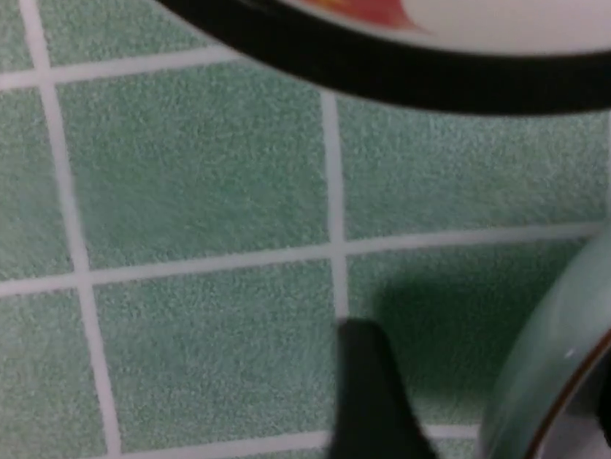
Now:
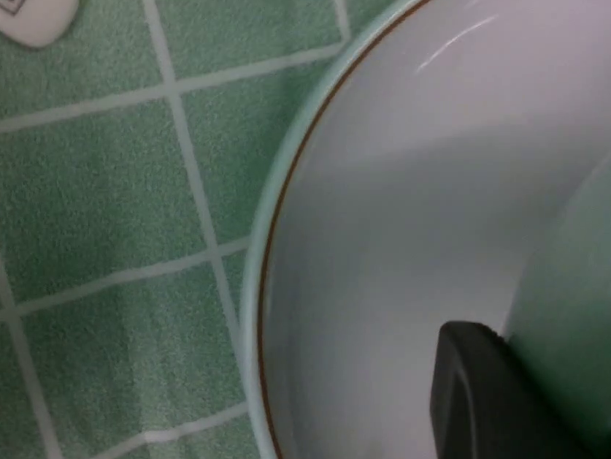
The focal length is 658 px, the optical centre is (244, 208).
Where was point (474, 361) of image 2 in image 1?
on the gripper
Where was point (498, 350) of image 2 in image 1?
on the gripper
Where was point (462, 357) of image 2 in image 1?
on the gripper
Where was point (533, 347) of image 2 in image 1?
on the gripper
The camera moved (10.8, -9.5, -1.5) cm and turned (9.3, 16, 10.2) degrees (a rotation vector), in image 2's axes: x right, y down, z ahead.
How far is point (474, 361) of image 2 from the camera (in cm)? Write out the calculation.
Match in image 1: it moves with the camera, so can't triangulate
Depth ~ 10.2 cm
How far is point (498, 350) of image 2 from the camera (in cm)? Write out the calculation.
Match in image 1: it moves with the camera, so can't triangulate
Depth ~ 10.4 cm
